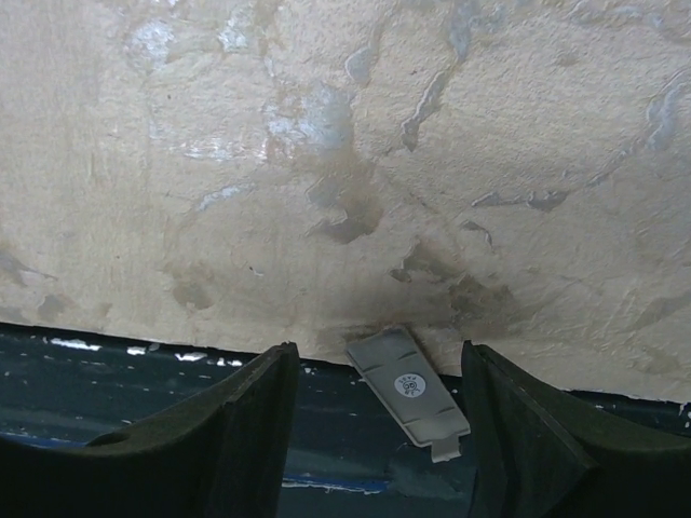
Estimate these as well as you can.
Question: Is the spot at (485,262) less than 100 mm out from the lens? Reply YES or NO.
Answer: NO

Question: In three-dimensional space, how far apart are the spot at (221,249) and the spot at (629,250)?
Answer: 126 mm

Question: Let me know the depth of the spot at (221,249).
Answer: 155 mm

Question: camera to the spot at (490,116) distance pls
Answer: 119 mm

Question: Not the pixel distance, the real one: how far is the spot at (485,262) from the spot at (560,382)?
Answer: 58 mm

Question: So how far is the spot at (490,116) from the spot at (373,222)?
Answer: 45 mm

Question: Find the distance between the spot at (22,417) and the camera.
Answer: 214 mm

